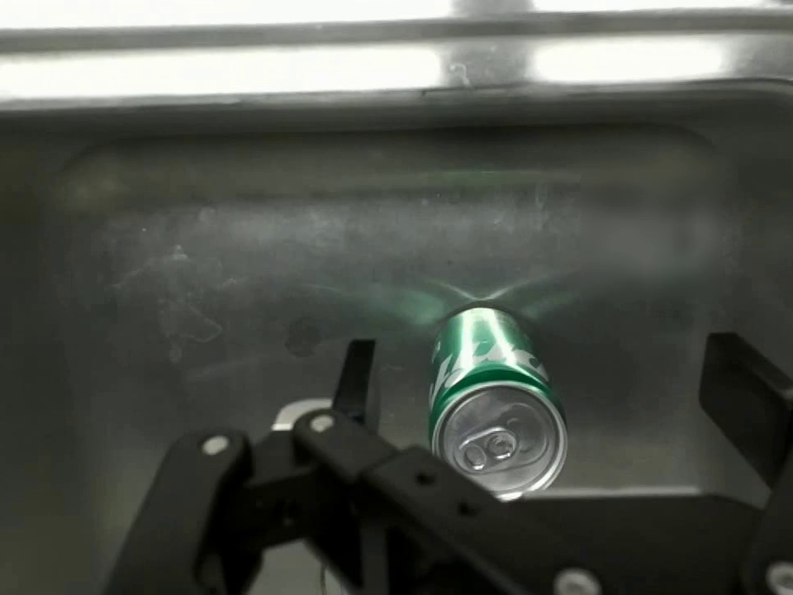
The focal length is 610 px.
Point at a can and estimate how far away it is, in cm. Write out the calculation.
Position in the image: (496, 414)
Endpoints: (429, 403), (559, 403)
Apparent size = 559 − 429 = 130 px
True size ≈ 5.6 cm
Distance = focal length × true size / apparent size = 610 × 5.6 / 130 = 26.3 cm
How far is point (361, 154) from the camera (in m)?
0.305
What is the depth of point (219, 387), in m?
0.334
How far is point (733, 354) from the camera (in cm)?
14.5
